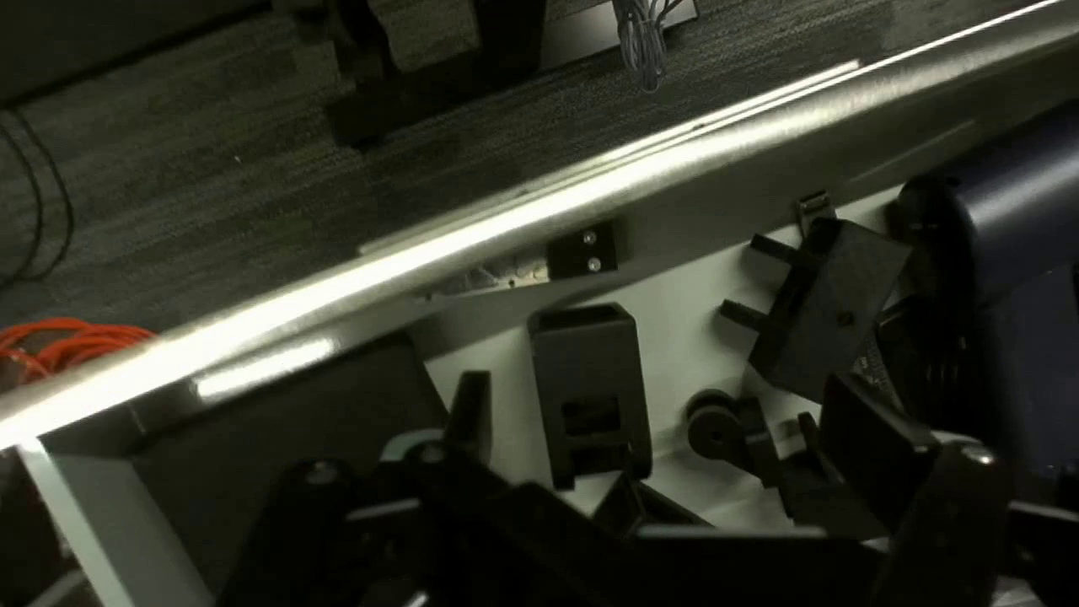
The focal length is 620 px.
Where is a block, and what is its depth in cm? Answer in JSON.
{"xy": [593, 363], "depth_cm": 25.8}
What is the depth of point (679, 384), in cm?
30.6
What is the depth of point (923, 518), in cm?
9.1
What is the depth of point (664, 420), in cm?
31.0
